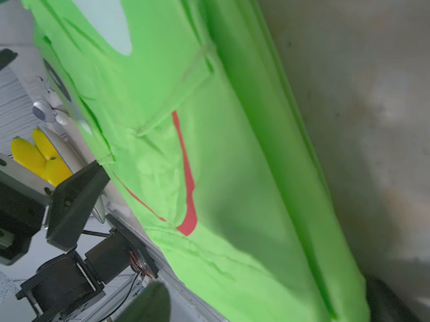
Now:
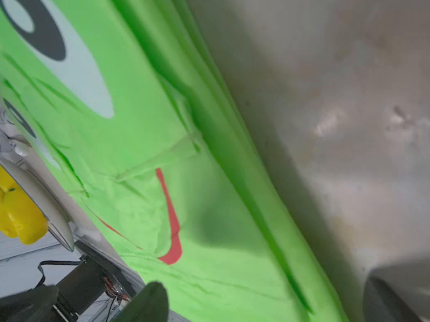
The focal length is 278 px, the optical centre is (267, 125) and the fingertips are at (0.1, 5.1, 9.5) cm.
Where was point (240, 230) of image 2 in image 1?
[259, 194]
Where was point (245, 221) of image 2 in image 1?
[265, 182]
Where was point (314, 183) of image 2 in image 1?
[364, 146]
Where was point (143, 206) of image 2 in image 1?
[162, 165]
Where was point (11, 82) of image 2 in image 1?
[50, 37]
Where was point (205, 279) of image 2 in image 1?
[220, 255]
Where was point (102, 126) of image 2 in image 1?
[122, 66]
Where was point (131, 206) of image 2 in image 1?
[151, 166]
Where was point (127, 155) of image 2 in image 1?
[145, 100]
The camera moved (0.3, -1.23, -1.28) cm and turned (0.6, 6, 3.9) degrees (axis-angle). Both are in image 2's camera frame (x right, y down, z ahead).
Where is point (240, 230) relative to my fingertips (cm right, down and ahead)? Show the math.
In image 1: (259, 194)
Lens distortion: small, but non-square pixels can throw off triangulation
Depth: about 9.5 cm
Right of the camera: about -0.9 cm
Down from the camera: about 3.4 cm
Offset = (right, down, depth) - fingertips = (-0.9, 3.4, 9.5) - (0.1, 5.1, 9.5) = (-1.0, -1.7, 0.0) cm
Between the fingers? maybe
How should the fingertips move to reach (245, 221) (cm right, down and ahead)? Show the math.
In image 1: (265, 182)
Lens distortion: small, but non-square pixels can throw off triangulation
Depth: about 9.2 cm
Right of the camera: about -0.7 cm
Down from the camera: about 3.0 cm
Offset = (right, down, depth) - fingertips = (-0.7, 3.0, 9.2) - (0.1, 5.1, 9.5) = (-0.8, -2.1, -0.3) cm
Between the fingers? no
